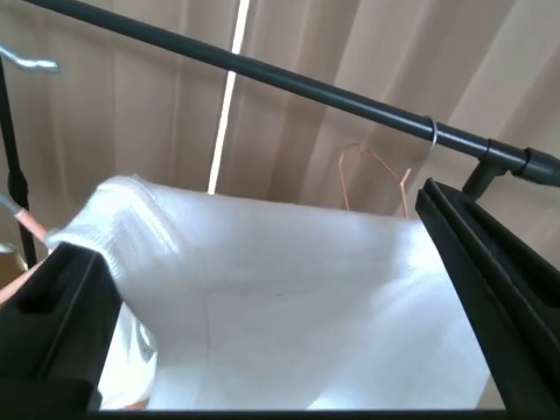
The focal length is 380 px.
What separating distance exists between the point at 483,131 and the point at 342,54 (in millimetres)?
265

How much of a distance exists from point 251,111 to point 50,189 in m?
0.660

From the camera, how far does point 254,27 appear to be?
0.632m

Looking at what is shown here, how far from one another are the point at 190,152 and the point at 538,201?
669mm

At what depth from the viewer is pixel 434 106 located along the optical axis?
640 mm

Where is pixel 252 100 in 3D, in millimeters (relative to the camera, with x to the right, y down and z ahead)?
(-52, -204, 704)

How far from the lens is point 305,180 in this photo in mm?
787

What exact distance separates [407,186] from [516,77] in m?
0.238

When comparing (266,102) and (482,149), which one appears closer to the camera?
(482,149)

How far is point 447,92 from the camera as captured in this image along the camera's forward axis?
0.625m

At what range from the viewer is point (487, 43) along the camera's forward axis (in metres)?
0.571

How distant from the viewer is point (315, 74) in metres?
0.659

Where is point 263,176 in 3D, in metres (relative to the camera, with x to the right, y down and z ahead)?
(-0.038, -0.071, 0.804)

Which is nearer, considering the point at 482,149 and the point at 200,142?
the point at 482,149

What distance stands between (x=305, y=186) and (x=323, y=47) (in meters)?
0.276

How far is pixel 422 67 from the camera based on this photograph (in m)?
0.611

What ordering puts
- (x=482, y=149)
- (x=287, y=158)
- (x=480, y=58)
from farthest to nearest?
1. (x=287, y=158)
2. (x=480, y=58)
3. (x=482, y=149)

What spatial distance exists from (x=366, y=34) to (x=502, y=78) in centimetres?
21.6

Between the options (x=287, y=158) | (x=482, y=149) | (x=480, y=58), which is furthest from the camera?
(x=287, y=158)

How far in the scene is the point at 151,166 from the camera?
0.860m

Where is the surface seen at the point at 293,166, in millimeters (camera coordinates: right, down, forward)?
(26, -89, 773)

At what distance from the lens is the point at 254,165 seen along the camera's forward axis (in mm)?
792
